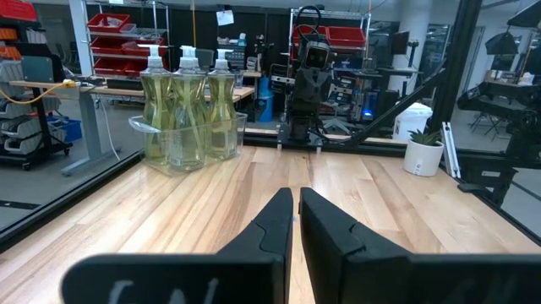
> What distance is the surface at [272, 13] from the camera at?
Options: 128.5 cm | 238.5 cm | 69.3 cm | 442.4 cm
442.4 cm
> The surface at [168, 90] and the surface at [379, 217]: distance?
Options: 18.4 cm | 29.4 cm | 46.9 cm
46.9 cm
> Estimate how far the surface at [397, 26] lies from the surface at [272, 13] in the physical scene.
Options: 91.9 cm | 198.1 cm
198.1 cm
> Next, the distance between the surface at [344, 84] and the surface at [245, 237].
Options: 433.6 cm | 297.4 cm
433.6 cm
